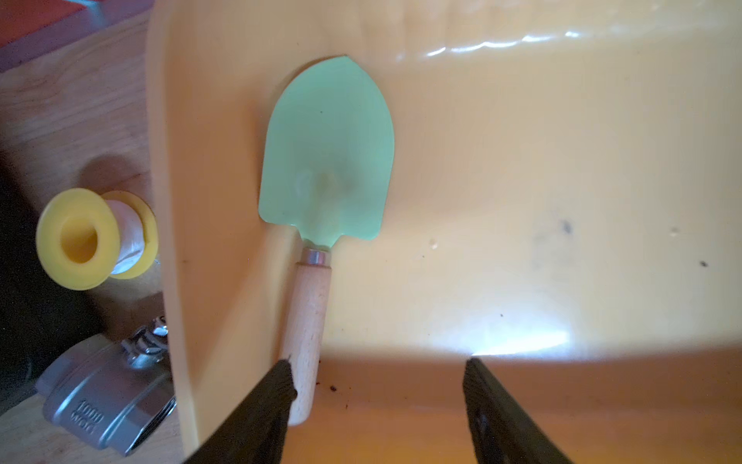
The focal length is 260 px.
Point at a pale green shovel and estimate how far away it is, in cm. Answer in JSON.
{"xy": [328, 160], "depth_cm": 14.3}
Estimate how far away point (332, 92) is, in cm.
13.6
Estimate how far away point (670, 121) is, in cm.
14.1
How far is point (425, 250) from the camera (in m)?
0.157
